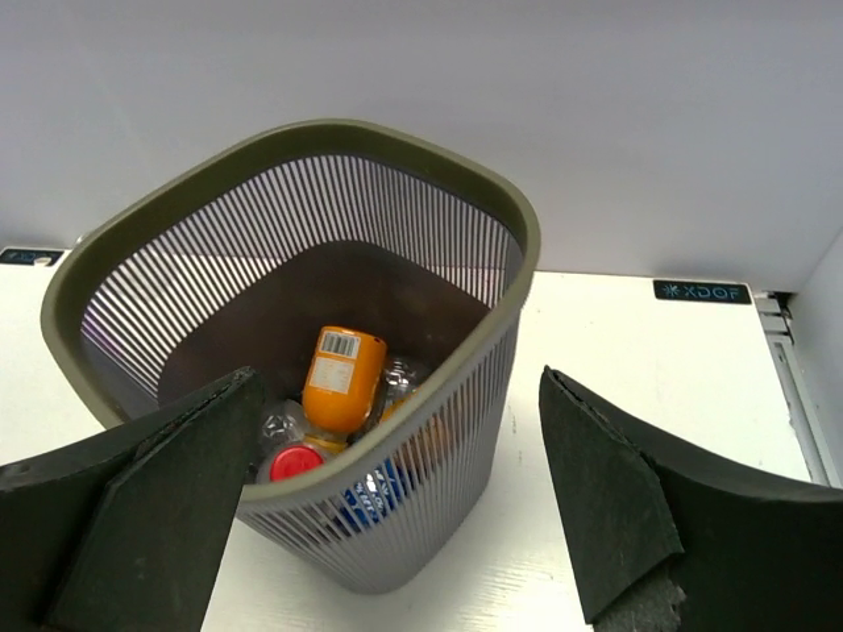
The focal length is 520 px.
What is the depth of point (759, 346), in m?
0.575
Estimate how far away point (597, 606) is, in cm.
10.2
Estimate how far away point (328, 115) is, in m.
0.558
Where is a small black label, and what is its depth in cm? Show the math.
Position in the image: (668, 290)
Endpoints: (654, 289), (748, 294)
Size in the image = sqrt((748 - 654)^2 + (294 - 289)^2) = 94 px
Actual size ≈ 10.9 cm
Distance = focal length * actual size / size in the image = 520 * 10.9 / 94 = 60.3 cm
